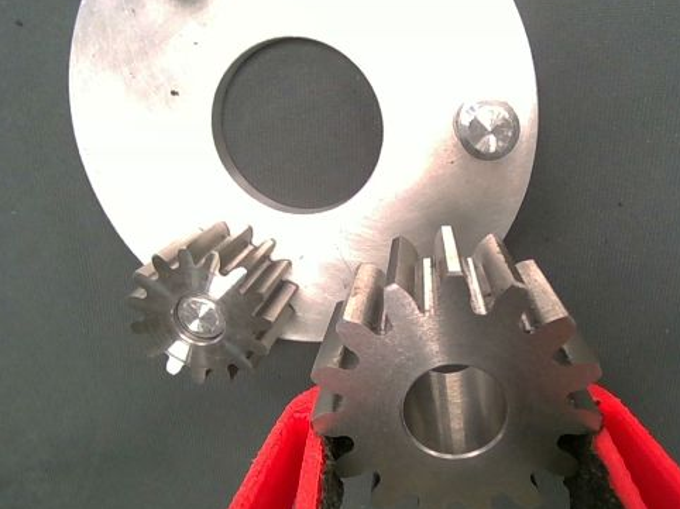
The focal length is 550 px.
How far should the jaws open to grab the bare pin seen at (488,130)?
About 1.7cm.
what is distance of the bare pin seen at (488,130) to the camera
14.6cm, roughly.
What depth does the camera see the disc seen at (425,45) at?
Around 14.3cm.
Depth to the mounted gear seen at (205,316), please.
Its depth is about 14.6cm.
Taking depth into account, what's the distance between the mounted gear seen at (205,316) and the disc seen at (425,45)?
About 9.3cm apart.
